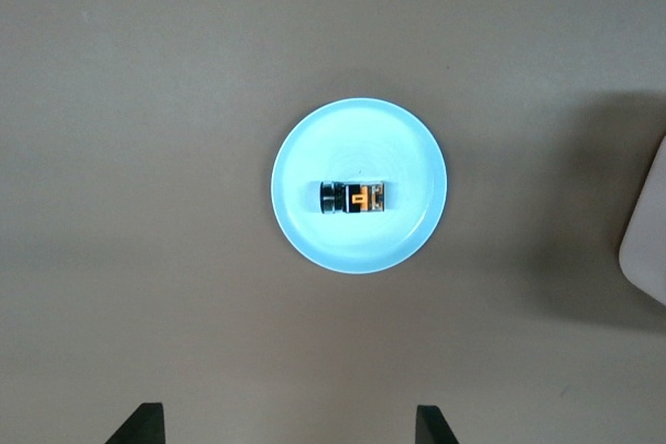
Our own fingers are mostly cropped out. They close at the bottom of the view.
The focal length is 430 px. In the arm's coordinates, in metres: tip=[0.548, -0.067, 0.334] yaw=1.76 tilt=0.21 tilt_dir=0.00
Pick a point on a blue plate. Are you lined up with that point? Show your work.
Blue plate: at (305, 223)
Where the gripper would land: (319, 235)
Error right in the picture ≈ -0.016 m
Error up in the picture ≈ 0.014 m
Picture right, in the arm's axes = (cos(yaw), sin(yaw)) = (cos(1.76), sin(1.76)) = (-0.188, 0.982)
Picture up, in the arm's axes = (-sin(yaw), cos(yaw)) = (-0.982, -0.188)
Move = error right × picture right + error up × picture up = -0.016 × (-0.188, 0.982) + 0.014 × (-0.982, -0.188) = (-0.011, -0.018) m
New position = tip + move = (0.548, -0.067) + (-0.011, -0.018) = (0.537, -0.085) m
Distance to move = √((-0.011)² + (-0.018)²) = 0.021 m
Lined up (within 0.02 m)? 0.021 ≥ 0.02, so no
